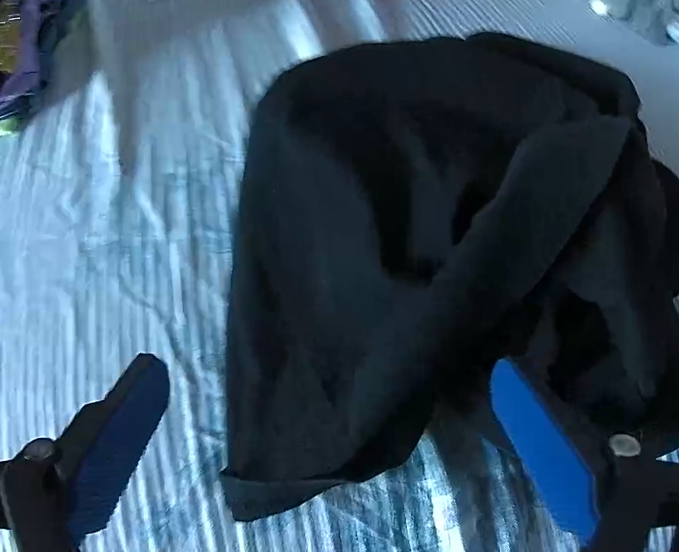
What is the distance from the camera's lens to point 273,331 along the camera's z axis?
0.639 ft

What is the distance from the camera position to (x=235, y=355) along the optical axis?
198mm

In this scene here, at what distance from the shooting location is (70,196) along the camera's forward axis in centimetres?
28.3

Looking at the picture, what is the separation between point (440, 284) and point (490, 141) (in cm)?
7.0

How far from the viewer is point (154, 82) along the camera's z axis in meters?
0.334

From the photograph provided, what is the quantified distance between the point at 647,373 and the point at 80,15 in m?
0.635

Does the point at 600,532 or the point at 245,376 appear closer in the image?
the point at 600,532

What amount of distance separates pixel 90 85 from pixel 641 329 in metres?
0.465

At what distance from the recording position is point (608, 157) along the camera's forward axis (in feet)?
0.433

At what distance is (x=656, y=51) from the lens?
1.255 ft

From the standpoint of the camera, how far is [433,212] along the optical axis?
0.162 meters

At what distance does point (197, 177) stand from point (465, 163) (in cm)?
19.6

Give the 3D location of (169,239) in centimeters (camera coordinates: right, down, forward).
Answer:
(-11.1, -2.2, 26.7)

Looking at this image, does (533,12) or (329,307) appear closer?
(329,307)

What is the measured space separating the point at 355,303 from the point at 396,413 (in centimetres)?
4.8

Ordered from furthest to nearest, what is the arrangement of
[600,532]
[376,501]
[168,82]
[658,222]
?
[168,82] → [376,501] → [658,222] → [600,532]

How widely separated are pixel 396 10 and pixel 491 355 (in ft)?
1.212

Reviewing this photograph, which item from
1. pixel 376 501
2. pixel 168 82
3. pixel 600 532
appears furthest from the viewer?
pixel 168 82

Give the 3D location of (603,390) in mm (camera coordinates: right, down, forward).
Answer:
(127, 58, 176)

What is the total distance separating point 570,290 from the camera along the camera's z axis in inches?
6.57

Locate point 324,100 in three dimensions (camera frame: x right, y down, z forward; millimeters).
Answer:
(-6, -78, 182)

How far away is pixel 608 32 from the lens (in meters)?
0.389
